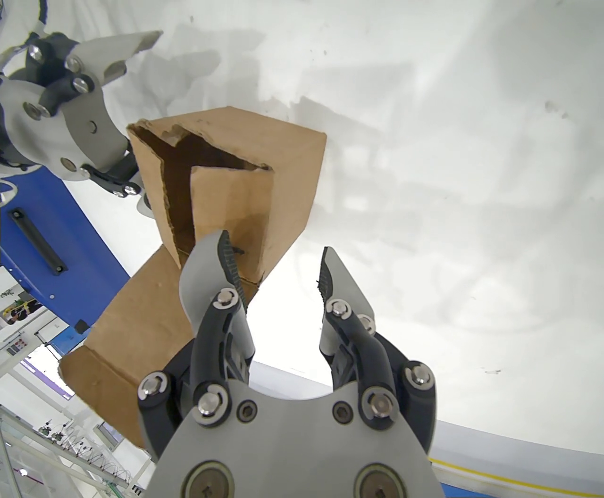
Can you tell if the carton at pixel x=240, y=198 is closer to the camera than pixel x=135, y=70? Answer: Yes.
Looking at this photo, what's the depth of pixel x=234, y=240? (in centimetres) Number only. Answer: 13.6
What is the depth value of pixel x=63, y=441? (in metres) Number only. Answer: 5.040
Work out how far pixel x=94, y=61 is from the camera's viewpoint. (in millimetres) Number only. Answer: 117
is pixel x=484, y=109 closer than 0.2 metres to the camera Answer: Yes.
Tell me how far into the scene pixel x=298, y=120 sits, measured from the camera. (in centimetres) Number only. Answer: 15.4
